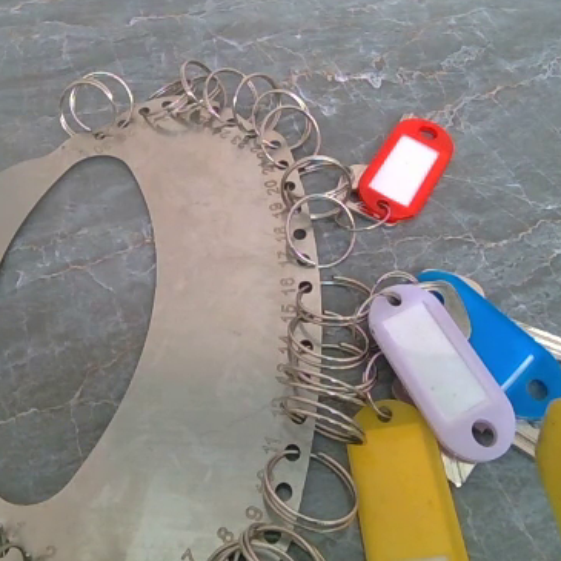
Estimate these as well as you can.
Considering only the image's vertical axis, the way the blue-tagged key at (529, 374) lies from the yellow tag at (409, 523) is up.
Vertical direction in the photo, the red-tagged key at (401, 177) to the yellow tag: down.
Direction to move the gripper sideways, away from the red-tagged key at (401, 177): left.
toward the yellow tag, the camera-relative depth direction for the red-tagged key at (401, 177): closer
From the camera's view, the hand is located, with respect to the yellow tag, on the left.
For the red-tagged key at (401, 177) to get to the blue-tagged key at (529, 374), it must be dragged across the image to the right.
